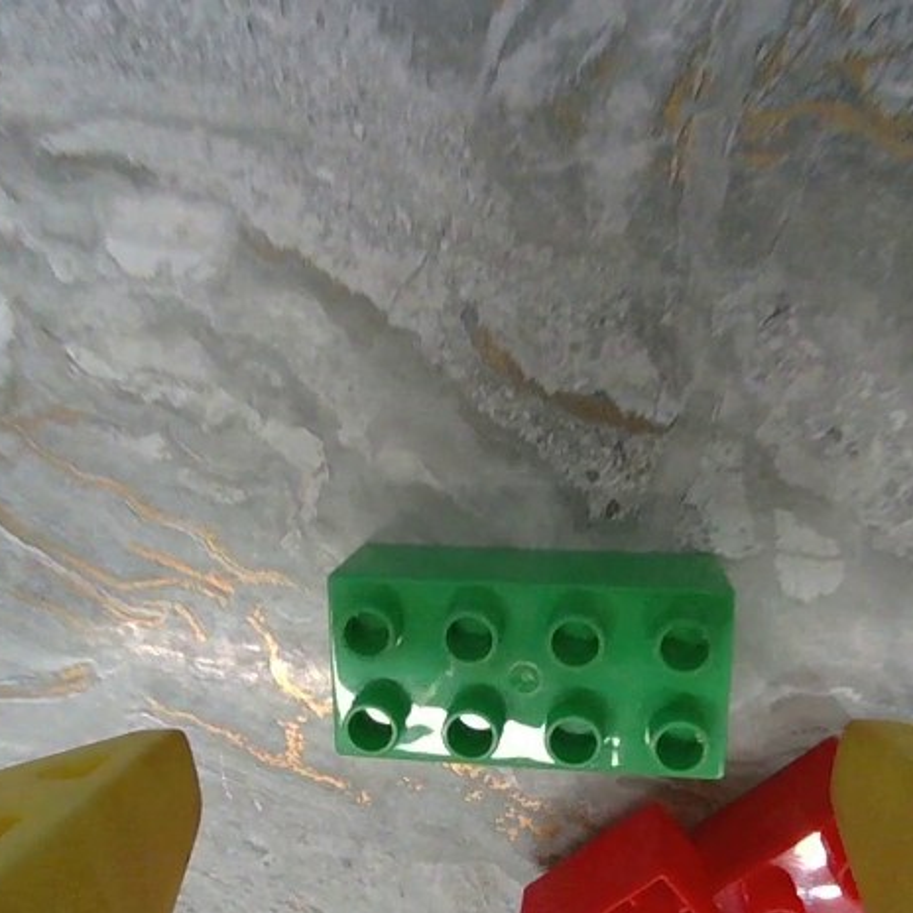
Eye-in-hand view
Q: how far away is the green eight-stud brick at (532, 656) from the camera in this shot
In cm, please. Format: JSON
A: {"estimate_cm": 12.0}
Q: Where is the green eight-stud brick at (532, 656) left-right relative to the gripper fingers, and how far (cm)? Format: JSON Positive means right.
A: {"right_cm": 0.3}
